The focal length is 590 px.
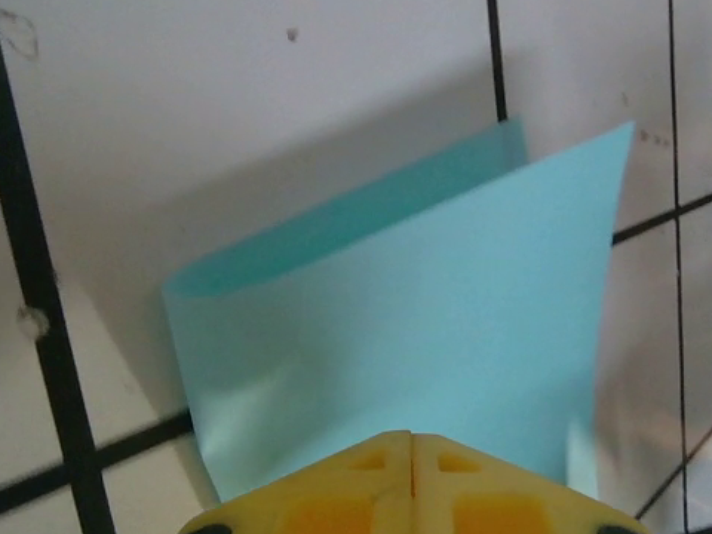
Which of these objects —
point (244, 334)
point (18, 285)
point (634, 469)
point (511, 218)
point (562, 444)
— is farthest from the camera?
point (634, 469)

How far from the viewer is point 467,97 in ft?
0.412

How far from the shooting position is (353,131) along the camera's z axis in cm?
10.7

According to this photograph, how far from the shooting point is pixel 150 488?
8.8 centimetres

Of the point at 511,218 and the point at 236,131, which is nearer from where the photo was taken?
the point at 236,131

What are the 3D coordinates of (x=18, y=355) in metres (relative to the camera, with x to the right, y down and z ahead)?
(-0.042, 0.011, 0.076)

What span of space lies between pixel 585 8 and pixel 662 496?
17.3cm

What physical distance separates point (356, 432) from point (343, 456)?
0.096 feet

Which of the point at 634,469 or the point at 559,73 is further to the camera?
the point at 634,469

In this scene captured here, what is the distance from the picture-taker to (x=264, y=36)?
0.094 metres

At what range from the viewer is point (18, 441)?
77 millimetres

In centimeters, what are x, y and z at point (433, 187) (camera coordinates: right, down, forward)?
(1.6, -1.6, 12.1)

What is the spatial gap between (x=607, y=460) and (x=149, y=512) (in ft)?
0.476

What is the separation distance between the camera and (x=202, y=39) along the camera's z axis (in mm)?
87

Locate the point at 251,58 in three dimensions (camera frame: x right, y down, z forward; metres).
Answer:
(-0.016, -0.033, 0.092)

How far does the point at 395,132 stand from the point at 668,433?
0.170 meters

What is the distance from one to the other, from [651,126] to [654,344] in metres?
0.074

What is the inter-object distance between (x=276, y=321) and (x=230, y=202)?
21 mm

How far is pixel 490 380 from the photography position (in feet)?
0.449

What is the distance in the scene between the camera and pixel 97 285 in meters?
0.081

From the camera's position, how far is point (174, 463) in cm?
9.0

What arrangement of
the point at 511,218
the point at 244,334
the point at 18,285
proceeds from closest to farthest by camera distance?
1. the point at 18,285
2. the point at 244,334
3. the point at 511,218

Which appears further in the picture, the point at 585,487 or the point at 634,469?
the point at 634,469
